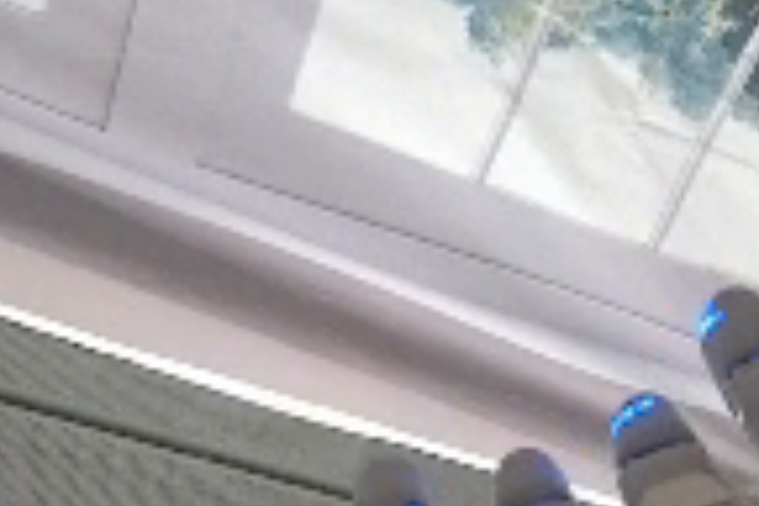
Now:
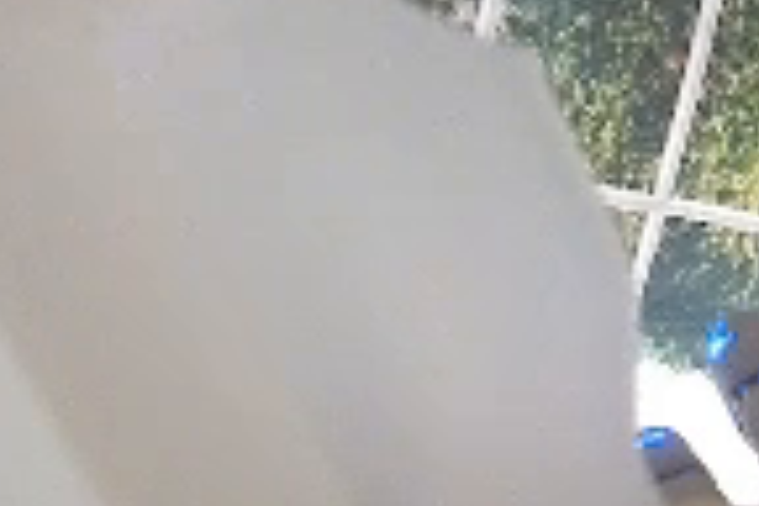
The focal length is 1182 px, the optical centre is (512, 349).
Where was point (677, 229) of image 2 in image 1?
out of view
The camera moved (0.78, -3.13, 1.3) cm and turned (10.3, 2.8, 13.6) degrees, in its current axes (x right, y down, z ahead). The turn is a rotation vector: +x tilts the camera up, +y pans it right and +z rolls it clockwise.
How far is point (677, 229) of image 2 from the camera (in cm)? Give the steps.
Match in image 1: out of view, so can't triangulate
Estimated depth: about 72.0 cm
